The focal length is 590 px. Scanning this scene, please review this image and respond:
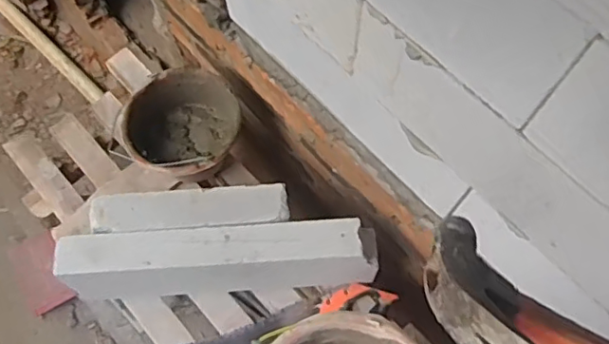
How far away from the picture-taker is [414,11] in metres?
0.712

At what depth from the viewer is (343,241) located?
43.74 inches

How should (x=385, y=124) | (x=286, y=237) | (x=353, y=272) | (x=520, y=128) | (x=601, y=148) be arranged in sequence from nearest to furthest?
(x=601, y=148) < (x=520, y=128) < (x=385, y=124) < (x=286, y=237) < (x=353, y=272)

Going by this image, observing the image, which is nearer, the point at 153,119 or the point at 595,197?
the point at 595,197

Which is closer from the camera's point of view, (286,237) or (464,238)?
(464,238)

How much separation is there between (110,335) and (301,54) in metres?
2.131

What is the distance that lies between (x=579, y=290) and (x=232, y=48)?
84.4cm

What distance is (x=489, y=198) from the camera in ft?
2.891

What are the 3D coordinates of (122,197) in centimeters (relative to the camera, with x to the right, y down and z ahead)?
(-34.8, 4.8, 113.5)

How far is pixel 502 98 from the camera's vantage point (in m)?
0.687

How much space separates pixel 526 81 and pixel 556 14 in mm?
105

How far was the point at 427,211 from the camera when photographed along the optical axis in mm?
1118

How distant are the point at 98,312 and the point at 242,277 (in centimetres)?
170.5

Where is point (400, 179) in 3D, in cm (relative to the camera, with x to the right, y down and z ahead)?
(18.3, 1.3, 112.3)

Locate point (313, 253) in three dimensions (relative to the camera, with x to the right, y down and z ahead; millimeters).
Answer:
(17, 151, 1106)

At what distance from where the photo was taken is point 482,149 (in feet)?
2.610

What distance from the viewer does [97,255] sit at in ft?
3.573

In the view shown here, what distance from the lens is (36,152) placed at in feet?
4.674

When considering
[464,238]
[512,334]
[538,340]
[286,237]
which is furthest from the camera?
[286,237]

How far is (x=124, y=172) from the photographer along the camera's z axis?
4.529ft

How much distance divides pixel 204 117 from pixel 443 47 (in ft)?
2.581

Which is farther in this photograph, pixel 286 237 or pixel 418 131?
pixel 286 237

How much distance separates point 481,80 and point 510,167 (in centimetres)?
13.4
